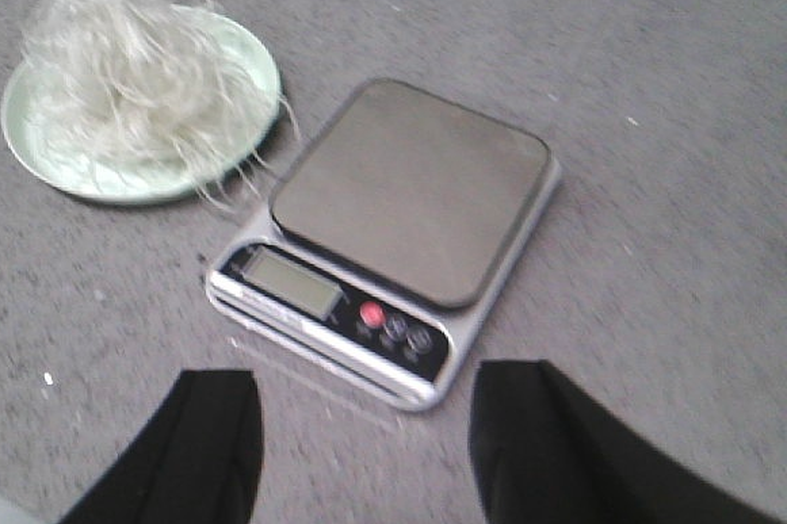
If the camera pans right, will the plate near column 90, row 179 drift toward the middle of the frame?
No

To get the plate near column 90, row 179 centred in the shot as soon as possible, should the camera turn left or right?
Left

